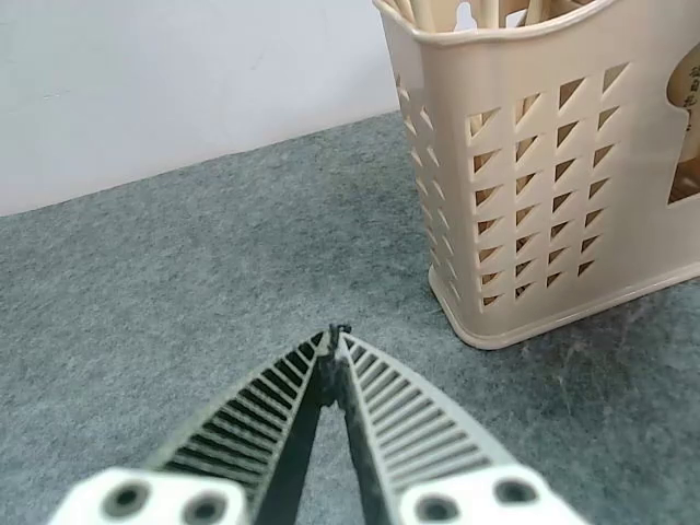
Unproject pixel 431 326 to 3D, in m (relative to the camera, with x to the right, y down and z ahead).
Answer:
(0.045, 0.035, 0.269)

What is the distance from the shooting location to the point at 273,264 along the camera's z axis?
0.339m

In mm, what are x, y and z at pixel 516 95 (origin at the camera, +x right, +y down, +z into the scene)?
(54, -53, 159)

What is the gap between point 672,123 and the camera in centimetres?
18.4

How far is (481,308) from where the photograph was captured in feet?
0.766

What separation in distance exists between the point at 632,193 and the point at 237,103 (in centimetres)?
34.3

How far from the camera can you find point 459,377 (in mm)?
242

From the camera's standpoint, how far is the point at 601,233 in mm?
215

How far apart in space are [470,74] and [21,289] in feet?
1.275

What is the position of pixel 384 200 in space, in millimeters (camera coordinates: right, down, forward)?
(26, -45, 361)

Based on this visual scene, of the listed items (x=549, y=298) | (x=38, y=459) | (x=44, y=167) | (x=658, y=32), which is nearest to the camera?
(x=658, y=32)

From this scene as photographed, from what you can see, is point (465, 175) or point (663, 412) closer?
point (465, 175)

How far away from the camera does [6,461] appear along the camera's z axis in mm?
272

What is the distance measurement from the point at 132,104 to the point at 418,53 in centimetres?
36.0

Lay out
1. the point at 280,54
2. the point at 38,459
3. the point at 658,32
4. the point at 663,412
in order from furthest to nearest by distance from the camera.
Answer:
1. the point at 280,54
2. the point at 38,459
3. the point at 663,412
4. the point at 658,32

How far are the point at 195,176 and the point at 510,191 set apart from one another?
0.341 meters

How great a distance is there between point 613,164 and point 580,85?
42 millimetres

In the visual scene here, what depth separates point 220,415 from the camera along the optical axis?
9.4 cm

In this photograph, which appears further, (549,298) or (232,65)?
(232,65)

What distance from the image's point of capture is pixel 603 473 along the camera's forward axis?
19.7 centimetres

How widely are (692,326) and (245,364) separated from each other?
227mm

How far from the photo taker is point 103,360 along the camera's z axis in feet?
1.023

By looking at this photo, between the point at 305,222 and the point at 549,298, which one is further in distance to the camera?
the point at 305,222
